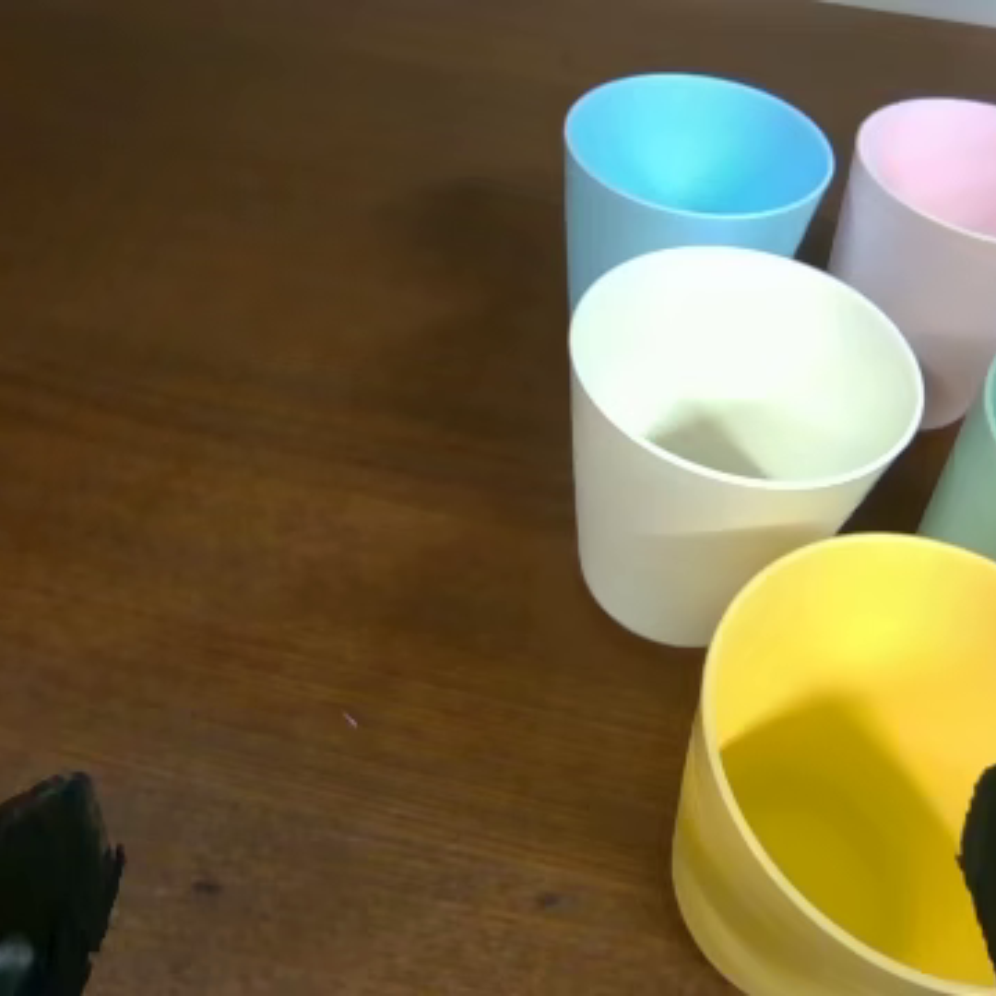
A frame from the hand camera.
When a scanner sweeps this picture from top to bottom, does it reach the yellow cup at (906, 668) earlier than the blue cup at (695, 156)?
no
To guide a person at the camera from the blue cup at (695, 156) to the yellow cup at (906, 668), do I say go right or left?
right
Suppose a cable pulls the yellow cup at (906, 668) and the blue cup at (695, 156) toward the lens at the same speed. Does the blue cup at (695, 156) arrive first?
no
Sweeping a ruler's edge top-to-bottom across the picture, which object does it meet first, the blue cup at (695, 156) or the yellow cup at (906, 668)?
the blue cup
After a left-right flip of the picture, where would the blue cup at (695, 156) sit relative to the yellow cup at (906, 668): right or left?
right
